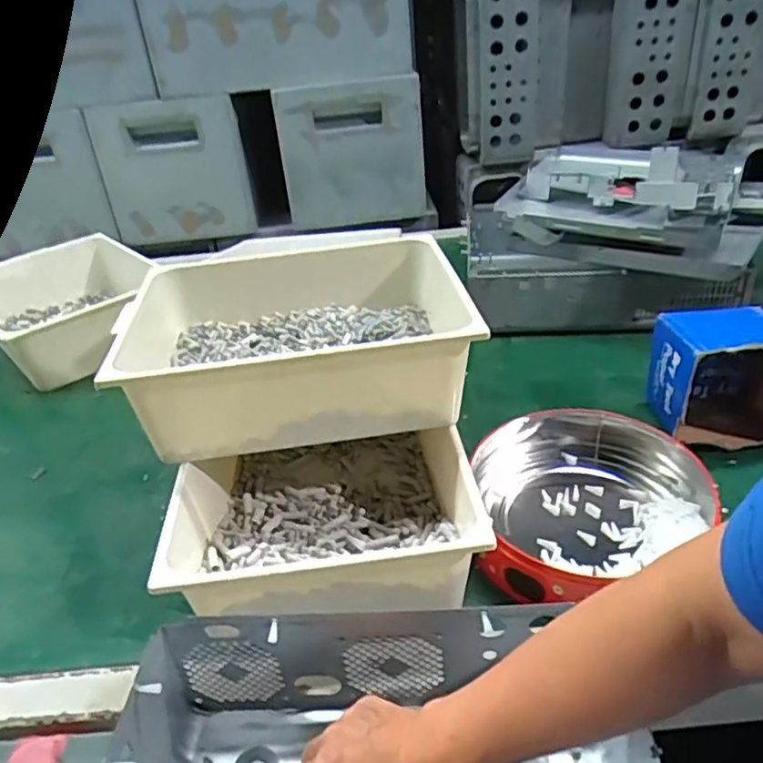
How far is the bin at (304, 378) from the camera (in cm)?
70.9
